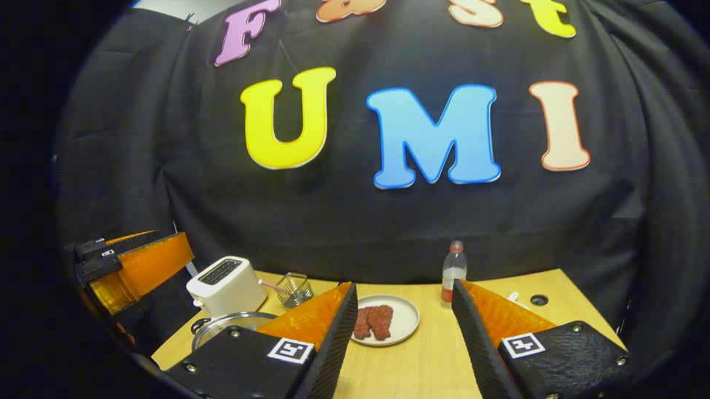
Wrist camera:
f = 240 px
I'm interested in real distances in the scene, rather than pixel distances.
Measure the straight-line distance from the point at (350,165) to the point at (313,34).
49.6 centimetres
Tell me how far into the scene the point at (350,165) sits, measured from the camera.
62.1 centimetres
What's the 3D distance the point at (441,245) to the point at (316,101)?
57.5 centimetres
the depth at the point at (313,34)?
55.3 centimetres
